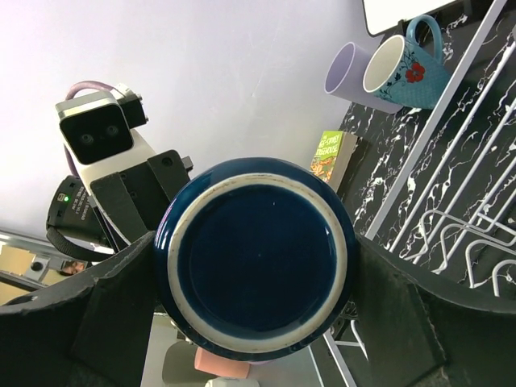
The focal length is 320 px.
will need to grip the dark blue mug located at 256,253, how wide is it
Answer in inches.
=> 3.0 in or so.
Is the dish rack farther from the camera than the lavender tumbler, or is it the other way around?
=> The lavender tumbler is deeper.
Which is more close to camera, the handle or the dark blue mug located at 256,253?
=> The dark blue mug, it seems.
